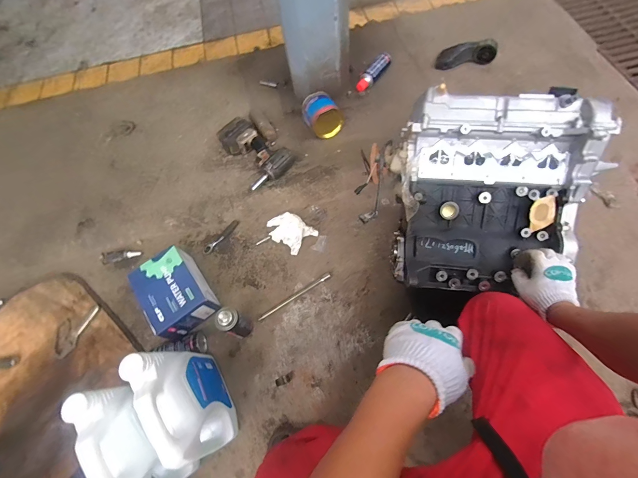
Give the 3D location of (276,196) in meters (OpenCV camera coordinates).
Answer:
(-0.146, -0.146, 1.021)

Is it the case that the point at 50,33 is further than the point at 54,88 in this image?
Yes

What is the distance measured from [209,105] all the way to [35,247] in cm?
78.8

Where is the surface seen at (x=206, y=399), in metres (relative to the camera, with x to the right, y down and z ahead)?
(-0.253, 0.360, 0.671)

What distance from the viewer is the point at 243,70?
128.1 cm

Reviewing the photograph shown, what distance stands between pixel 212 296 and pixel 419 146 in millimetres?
713

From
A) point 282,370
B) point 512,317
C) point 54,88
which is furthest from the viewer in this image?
point 54,88

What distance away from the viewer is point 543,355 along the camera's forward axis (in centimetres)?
49.5

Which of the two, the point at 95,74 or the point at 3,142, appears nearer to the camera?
the point at 3,142

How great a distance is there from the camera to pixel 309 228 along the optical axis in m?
0.971

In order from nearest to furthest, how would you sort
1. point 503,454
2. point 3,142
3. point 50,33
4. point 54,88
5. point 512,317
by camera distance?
point 503,454, point 512,317, point 3,142, point 54,88, point 50,33

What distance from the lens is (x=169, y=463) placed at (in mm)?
546

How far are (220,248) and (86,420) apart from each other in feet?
1.797

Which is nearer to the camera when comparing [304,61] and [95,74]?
[304,61]

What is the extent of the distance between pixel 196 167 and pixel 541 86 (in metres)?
1.353

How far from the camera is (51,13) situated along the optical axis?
63.04 inches

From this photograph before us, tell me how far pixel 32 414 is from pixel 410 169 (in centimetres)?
117.4

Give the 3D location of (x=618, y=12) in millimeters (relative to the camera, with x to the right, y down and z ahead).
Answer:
(1304, -987, 1301)

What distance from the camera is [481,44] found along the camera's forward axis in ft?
3.742

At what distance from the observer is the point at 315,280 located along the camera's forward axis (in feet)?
3.031

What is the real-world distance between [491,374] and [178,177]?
1064 mm

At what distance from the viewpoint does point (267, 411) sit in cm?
79.3

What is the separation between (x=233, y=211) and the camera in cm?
102.3
